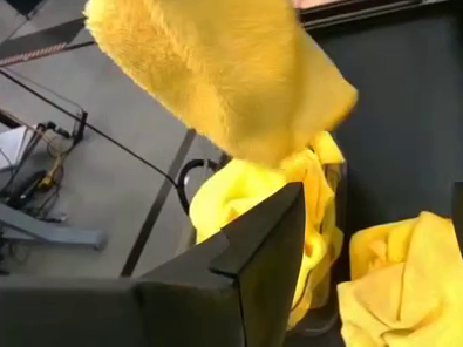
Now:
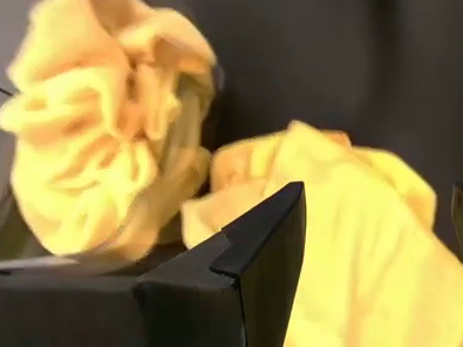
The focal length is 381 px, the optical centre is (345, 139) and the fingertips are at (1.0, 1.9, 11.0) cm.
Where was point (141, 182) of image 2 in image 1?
[313, 259]
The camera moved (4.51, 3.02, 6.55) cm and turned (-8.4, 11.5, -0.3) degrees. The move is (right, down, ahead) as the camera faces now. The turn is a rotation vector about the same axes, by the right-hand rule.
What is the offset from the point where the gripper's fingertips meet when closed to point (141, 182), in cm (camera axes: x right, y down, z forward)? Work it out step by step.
Match in image 1: (313, 259)
Lens distortion: small
Corrected for the turn = (313, 259) rotated by (8.4, -11.5, 0.3) degrees = (236, 203)
Disparity in x = 236 − 141 = 95 px
Pixels from centre = 236 − 345 = -109 px
Depth = (focal length × move right − pixels from centre × move ahead) / disparity = (381 × 4.51 − (-109) × 6.55) / 95 = (1718.31 − (-713.95)) / 95 = 2432.26 / 95 = 25.6 cm
Right of the camera = (x − centre x) × depth / focal length = (141 − 345) × 25.6 / 381 = -13.7 cm
Down from the camera = (y − centre y) × depth / focal length = (182 − 139) × 25.6 / 381 = 2.9 cm
Offset = (right, down, depth) − fingertips = (-13.7, 2.9, 25.6) − (1.0, 1.9, 11.0) = (-14.7, 1.0, 14.6) cm
Between the fingers? no
